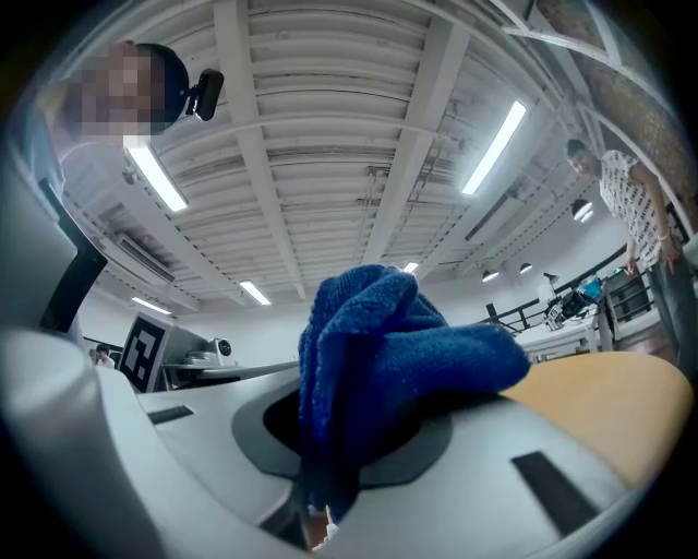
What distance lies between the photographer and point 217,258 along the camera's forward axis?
2573 millimetres

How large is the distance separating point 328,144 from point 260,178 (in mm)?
775

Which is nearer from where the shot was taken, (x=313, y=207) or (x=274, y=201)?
(x=274, y=201)

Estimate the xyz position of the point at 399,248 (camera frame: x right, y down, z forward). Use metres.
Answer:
(1.097, -0.625, 3.404)

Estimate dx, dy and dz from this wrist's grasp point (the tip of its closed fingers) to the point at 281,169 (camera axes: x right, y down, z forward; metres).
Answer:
(-0.720, -1.234, 1.440)

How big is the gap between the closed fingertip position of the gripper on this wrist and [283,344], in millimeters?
4038

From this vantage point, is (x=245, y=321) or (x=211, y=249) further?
(x=245, y=321)

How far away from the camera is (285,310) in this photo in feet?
12.773

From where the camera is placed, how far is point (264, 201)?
1.646 metres

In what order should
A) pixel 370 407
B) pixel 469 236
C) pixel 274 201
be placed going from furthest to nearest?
pixel 469 236 → pixel 274 201 → pixel 370 407

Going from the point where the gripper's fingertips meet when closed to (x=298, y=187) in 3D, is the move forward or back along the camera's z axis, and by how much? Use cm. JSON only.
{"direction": "forward", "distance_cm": 169.0}

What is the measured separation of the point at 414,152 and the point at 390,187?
1.884 ft

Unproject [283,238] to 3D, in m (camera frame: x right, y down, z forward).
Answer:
(-0.949, -0.567, 2.268)

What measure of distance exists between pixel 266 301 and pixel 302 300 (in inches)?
36.90

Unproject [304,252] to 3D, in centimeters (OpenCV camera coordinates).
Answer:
(-81.0, -46.3, 299.2)

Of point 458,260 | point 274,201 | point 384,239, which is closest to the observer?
point 274,201

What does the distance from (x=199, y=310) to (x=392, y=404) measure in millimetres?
5428

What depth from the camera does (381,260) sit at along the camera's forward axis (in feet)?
12.351

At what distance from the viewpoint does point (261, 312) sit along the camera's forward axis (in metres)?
3.785

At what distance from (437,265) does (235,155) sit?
190.09 inches

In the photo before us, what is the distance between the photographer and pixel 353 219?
2.500m

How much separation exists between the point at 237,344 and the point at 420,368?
4.545m

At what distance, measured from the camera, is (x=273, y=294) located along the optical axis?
4029 mm

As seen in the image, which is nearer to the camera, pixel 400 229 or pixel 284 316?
pixel 400 229

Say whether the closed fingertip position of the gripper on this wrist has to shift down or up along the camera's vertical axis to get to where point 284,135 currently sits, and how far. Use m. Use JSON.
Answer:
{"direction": "up", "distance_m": 1.409}

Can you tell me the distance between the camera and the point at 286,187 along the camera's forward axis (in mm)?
1754

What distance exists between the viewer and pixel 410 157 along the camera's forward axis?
1380 millimetres
